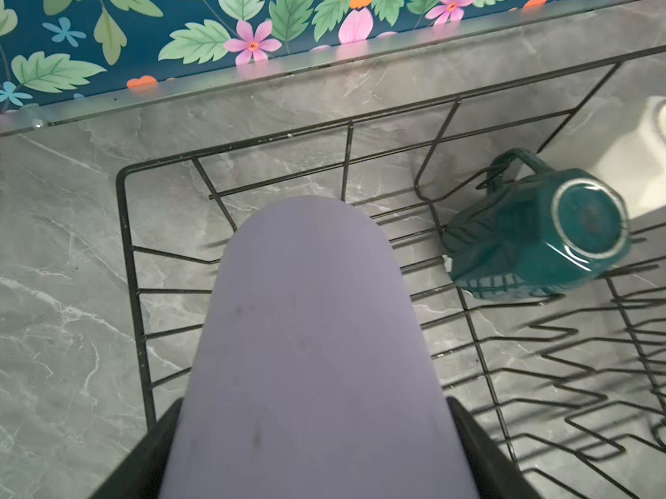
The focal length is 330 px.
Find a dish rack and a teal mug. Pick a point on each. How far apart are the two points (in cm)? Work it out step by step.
Dish rack: pixel (631, 384), depth ≈ 31.2 cm
Teal mug: pixel (544, 234), depth ≈ 19.3 cm
Offset in the image plane ≈ 21.4 cm
Depth offset = 31.2 - 19.3 = 11.9 cm
Straight-line distance = √(offset in the image plane² + depth offset²) = √(21.4² + 11.9²) = 24.5 cm
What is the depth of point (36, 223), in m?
0.312
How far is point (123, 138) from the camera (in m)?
0.337
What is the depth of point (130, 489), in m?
0.063
